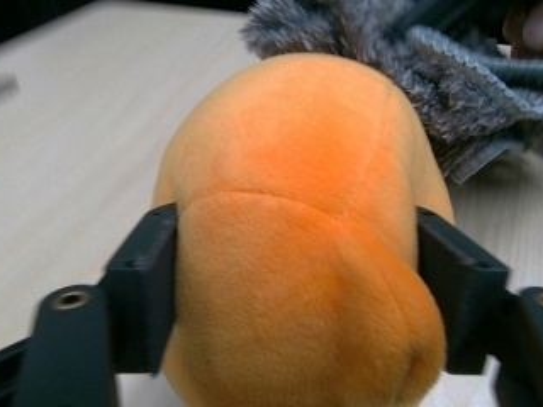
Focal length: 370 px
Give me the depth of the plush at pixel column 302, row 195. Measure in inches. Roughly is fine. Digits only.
3
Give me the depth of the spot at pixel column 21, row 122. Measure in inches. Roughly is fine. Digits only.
12
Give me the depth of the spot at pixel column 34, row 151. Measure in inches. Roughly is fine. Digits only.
11
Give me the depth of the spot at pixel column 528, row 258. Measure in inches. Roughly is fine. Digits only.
8
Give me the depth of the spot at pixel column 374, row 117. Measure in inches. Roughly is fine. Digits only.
4
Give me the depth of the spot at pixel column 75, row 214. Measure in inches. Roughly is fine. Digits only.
9
